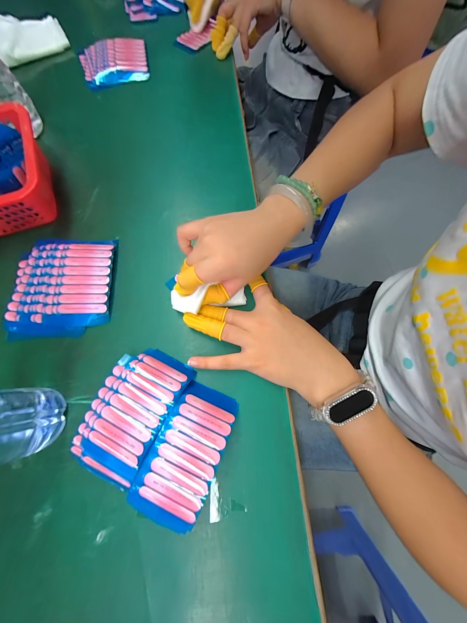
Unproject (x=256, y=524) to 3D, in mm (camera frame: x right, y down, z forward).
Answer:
(21, 200, 208)

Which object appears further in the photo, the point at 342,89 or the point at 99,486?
the point at 342,89

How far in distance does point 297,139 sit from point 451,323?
20.04 inches

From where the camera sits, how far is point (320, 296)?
18.77 inches

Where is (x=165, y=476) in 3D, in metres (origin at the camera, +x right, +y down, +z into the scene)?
(-0.056, 0.138, 0.186)

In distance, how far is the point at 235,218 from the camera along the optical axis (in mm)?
227

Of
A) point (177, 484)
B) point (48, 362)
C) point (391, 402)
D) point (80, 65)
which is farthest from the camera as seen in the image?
point (80, 65)

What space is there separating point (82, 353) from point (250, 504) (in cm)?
23.7

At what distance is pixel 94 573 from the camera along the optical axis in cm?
19.7

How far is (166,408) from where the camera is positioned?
0.21 metres

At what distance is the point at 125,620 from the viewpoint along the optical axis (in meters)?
0.19

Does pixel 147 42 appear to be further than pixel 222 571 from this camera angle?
Yes

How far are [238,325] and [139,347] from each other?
0.12 meters

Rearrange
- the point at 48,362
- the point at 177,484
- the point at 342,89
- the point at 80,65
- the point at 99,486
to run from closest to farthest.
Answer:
the point at 177,484
the point at 99,486
the point at 48,362
the point at 80,65
the point at 342,89

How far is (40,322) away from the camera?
0.25 meters

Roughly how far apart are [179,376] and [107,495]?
132 mm

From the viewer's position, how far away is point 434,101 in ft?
0.65

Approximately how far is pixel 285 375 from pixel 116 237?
0.27m

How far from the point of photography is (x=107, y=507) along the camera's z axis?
21.4 cm

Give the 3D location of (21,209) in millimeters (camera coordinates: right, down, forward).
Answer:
(-253, -121, 265)

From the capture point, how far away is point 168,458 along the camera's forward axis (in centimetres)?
19.0

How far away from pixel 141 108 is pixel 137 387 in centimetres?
50.0

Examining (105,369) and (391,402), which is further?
(391,402)
